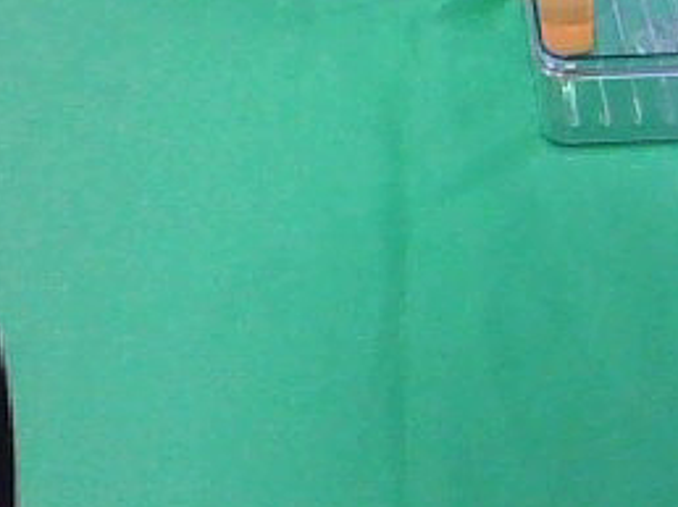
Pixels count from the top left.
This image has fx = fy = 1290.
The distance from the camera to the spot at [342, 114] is four hundred fifty-four millimetres.
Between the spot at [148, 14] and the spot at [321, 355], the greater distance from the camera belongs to the spot at [148, 14].
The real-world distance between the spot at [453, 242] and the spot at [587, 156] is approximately fifty-eight millimetres.
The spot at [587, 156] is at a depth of four hundred thirty-eight millimetres.
